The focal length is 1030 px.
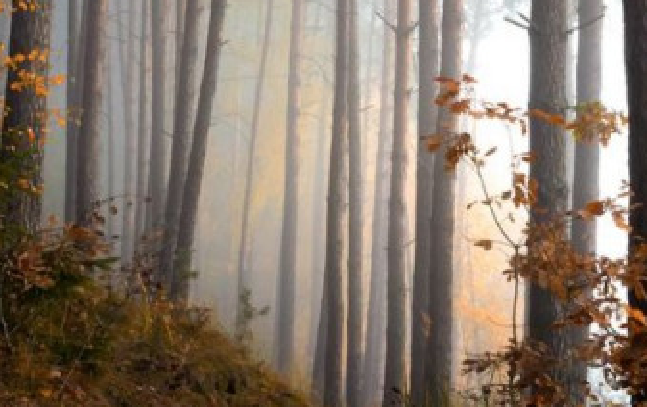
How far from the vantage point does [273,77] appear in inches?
1266

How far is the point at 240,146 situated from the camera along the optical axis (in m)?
35.2

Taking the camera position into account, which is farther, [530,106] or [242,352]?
[242,352]

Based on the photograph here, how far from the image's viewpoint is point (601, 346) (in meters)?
4.72

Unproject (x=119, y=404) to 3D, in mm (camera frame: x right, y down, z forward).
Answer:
(-1247, 1220, 6363)

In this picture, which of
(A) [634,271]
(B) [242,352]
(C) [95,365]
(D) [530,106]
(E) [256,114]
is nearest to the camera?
(A) [634,271]

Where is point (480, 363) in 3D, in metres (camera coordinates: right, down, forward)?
(0.73, 0.74, 5.10)

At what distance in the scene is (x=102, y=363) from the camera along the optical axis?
6.41 metres

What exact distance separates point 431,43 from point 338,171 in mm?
2280

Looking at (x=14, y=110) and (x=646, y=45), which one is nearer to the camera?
(x=646, y=45)

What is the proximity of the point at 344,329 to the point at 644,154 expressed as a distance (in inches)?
426

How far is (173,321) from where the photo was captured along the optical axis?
904 centimetres

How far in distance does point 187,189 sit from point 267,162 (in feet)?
61.2

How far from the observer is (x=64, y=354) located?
614cm

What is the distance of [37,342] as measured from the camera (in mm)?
6009

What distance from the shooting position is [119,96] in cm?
3756

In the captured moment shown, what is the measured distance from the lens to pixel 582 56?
44.6 ft

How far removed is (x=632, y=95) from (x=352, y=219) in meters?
9.25

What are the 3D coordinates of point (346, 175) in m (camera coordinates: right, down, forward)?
(0.32, -0.41, 15.09)

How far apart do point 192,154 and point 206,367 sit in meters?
4.58

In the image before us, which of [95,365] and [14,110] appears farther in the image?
[14,110]

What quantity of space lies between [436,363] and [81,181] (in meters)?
4.38

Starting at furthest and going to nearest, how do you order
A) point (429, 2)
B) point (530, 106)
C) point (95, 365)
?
point (429, 2) > point (530, 106) > point (95, 365)
